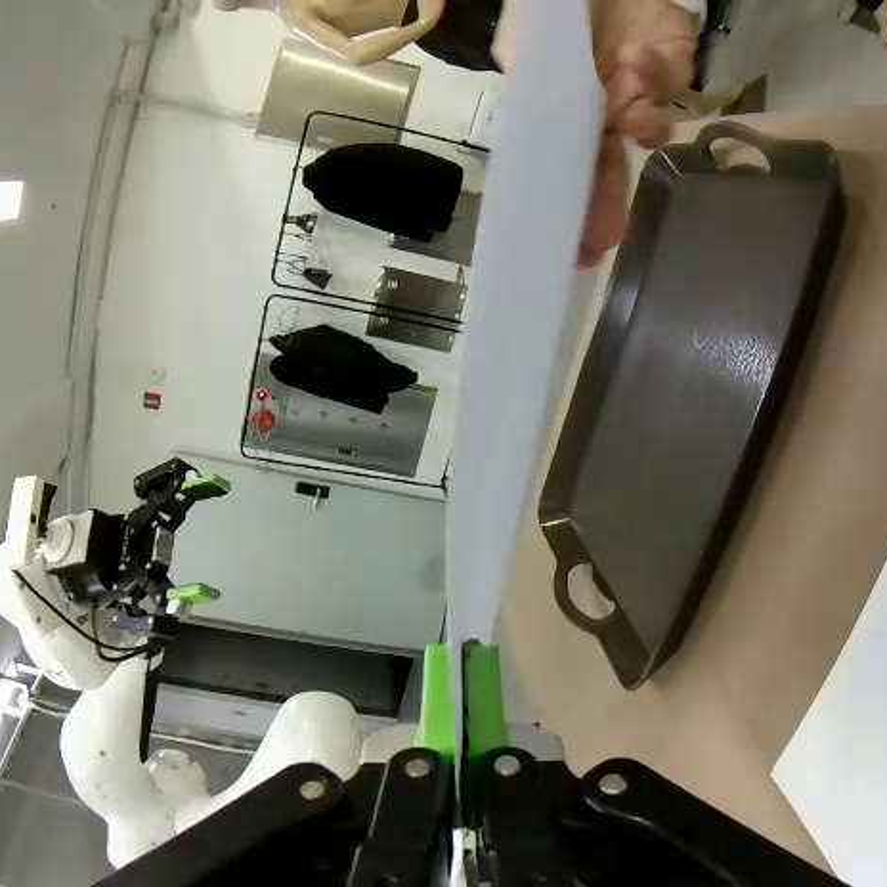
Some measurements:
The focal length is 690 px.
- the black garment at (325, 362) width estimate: 0.41 m.
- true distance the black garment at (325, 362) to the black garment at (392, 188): 1.10 m.
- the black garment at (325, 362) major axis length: 0.84 m.
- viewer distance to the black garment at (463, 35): 1.56 m.
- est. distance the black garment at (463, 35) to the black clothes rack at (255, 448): 3.22 m.
